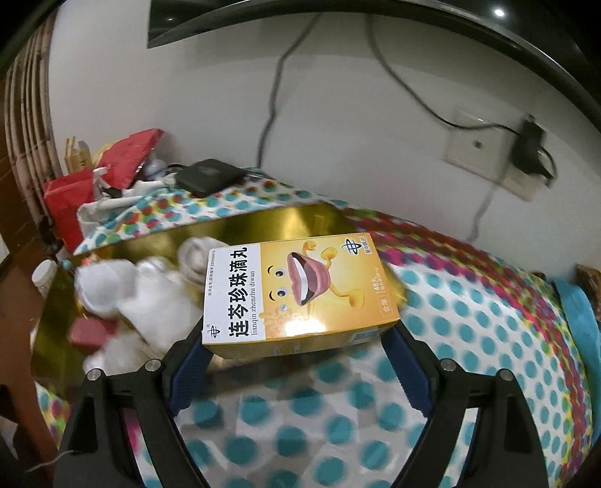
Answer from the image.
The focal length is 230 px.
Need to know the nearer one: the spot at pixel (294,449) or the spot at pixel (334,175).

I'd say the spot at pixel (294,449).

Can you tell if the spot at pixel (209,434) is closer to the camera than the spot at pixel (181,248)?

yes

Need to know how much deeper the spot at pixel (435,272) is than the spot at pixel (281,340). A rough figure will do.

17 centimeters, approximately.

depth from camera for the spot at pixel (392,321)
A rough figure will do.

Roughly 9 centimeters from the viewpoint.

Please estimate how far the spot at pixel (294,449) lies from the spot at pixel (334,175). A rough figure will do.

That's roughly 37 centimeters.

